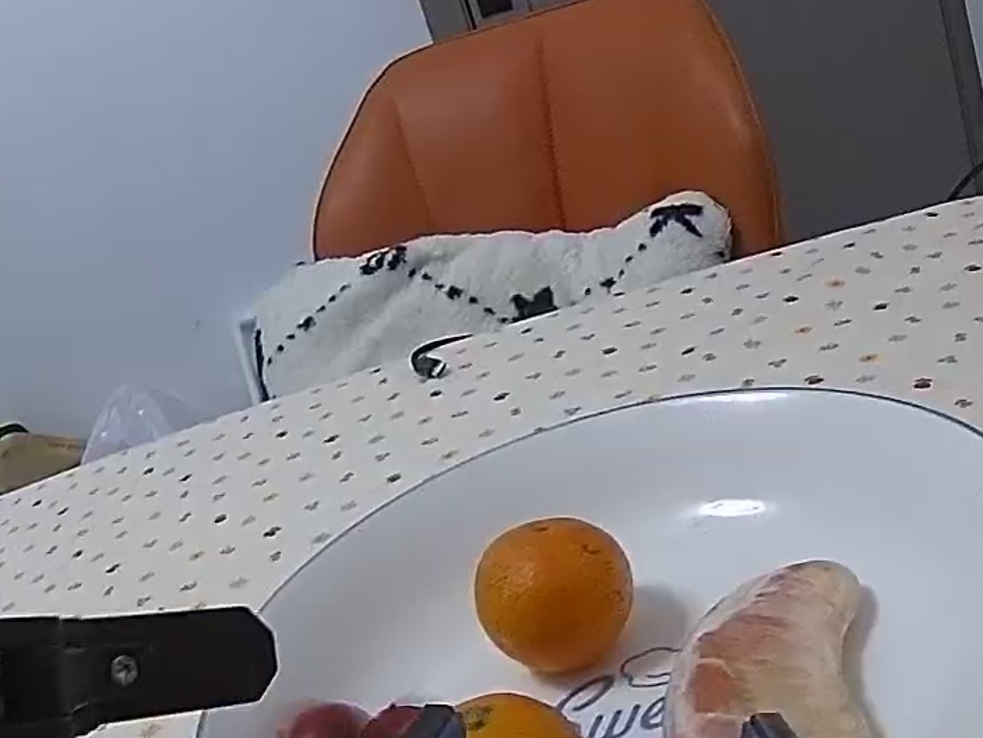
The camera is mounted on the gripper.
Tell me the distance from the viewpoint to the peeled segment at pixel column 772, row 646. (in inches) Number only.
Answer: 9.1
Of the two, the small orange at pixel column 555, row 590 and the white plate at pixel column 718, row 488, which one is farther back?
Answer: white plate
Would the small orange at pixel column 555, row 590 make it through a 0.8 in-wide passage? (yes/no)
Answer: no
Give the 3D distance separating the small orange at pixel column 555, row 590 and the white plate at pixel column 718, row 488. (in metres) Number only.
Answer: 0.073
